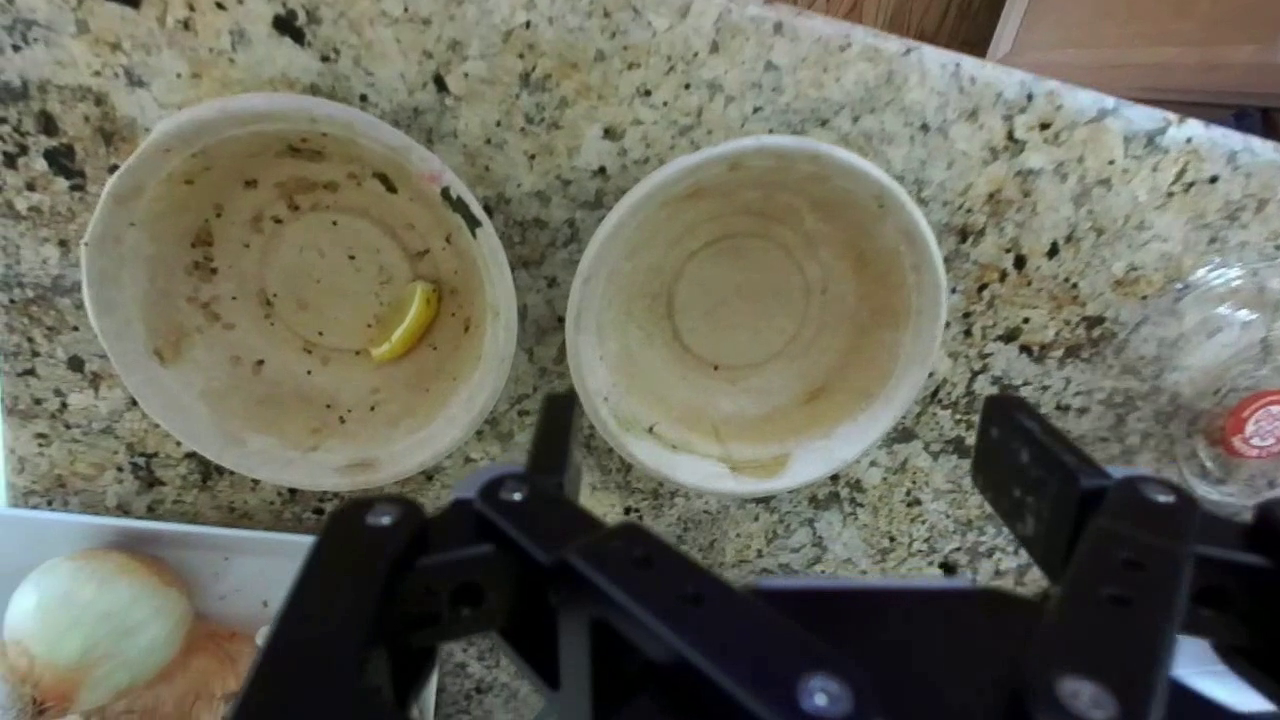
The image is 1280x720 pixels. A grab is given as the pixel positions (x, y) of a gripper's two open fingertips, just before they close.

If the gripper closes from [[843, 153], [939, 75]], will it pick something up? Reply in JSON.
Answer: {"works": false, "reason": "finger_hits_object"}

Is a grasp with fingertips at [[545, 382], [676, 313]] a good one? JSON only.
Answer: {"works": true}

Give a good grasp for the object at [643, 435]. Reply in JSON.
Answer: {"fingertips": [[649, 483], [703, 372]]}

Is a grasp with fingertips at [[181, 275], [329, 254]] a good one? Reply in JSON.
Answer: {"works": false, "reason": "too_narrow"}

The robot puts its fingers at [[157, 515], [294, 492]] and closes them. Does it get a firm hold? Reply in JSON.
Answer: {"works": false, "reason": "misses"}

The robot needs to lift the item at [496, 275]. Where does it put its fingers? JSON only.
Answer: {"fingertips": [[369, 304], [523, 354]]}

